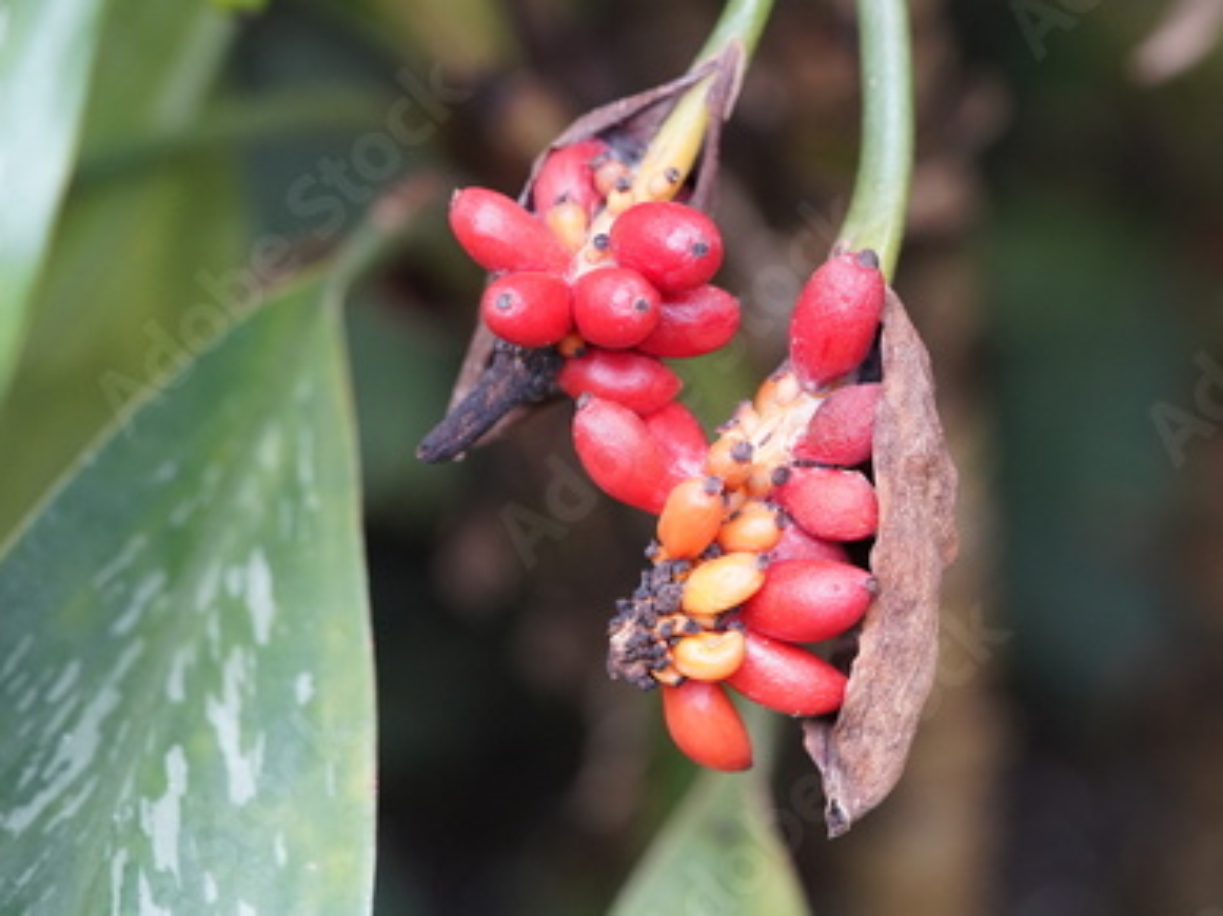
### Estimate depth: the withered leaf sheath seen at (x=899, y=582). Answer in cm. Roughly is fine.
Depth: 22 centimeters.

